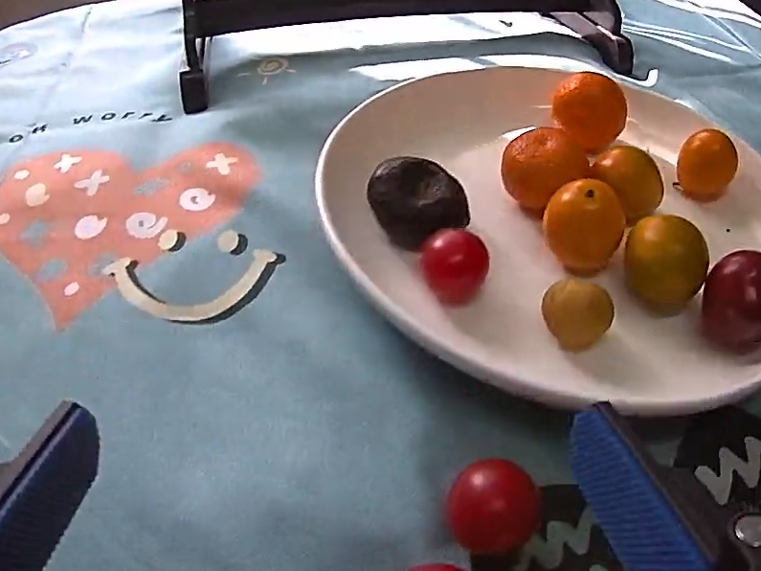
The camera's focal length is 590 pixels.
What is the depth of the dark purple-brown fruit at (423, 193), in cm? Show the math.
True size ≈ 4.1 cm
Opposite edges: (375, 217), (455, 179)
Size in pixels = √((455 − 375)² + (217 − 179)²) = 89 px
Depth = focal length × true size ÷ size in pixels = 590 × 4.1 ÷ 89 = 27.2 cm
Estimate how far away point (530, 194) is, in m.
0.27
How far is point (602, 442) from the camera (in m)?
0.10
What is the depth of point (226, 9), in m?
0.42
